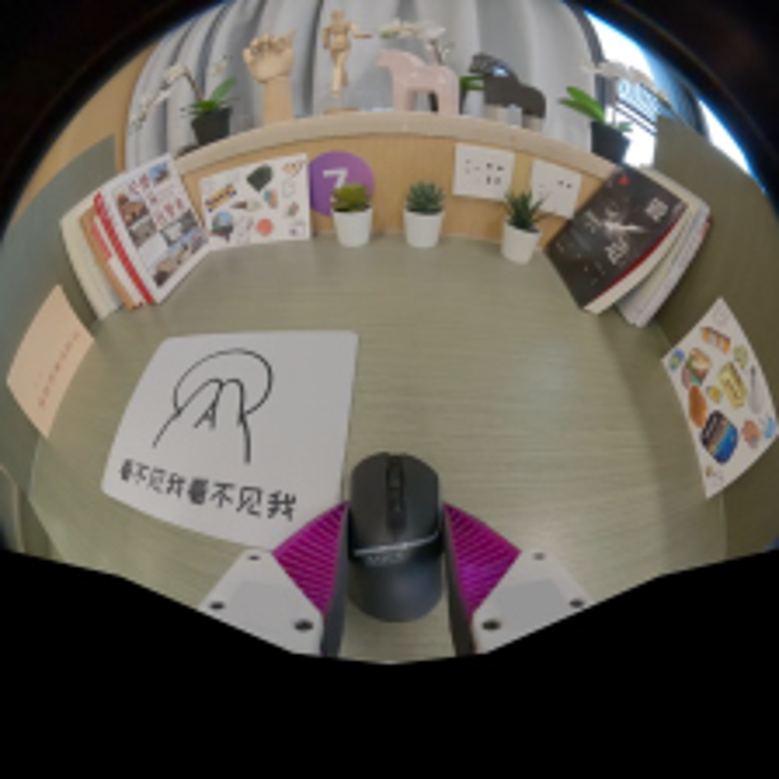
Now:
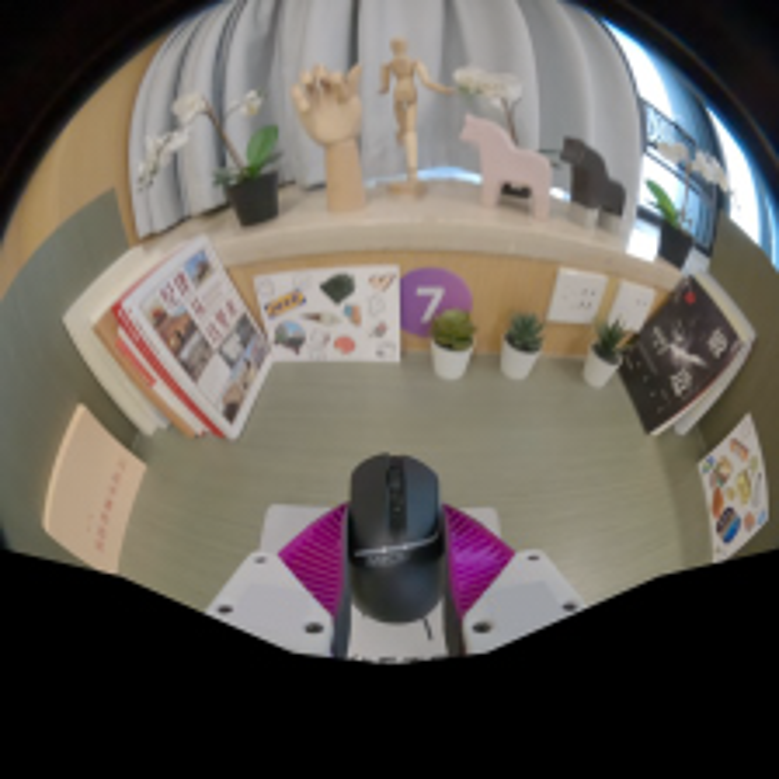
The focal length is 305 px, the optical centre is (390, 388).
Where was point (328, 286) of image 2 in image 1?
[252, 178]
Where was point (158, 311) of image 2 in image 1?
[122, 196]
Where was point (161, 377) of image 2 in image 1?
[116, 250]
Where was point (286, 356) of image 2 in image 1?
[219, 244]
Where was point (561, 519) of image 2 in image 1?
[443, 357]
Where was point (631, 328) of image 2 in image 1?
[556, 211]
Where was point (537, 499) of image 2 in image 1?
[414, 333]
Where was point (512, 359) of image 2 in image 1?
[412, 224]
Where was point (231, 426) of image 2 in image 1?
[159, 289]
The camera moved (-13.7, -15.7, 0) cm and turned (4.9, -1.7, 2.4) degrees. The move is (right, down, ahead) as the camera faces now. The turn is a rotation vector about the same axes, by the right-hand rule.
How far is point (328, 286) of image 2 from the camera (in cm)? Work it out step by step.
In image 1: (252, 178)
Lens distortion: too large to triangulate
Estimated depth ≈ 39.3 cm
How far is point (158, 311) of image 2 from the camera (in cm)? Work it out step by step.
In image 1: (122, 196)
Lens distortion: too large to triangulate
Estimated depth ≈ 25.6 cm
